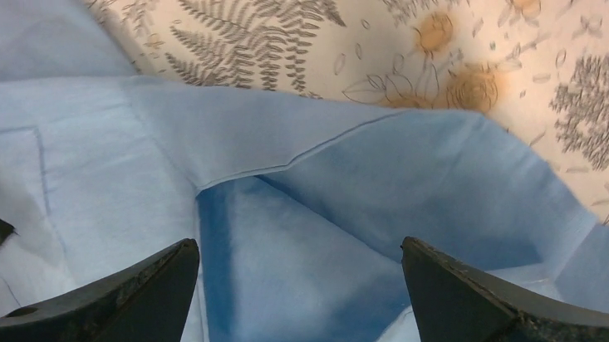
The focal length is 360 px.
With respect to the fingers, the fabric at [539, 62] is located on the right.
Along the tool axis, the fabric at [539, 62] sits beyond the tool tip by 10 cm.
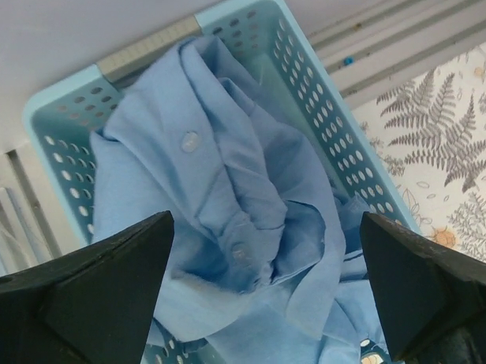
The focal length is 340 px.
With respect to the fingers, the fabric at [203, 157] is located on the left.
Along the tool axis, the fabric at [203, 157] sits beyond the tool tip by 5 cm.
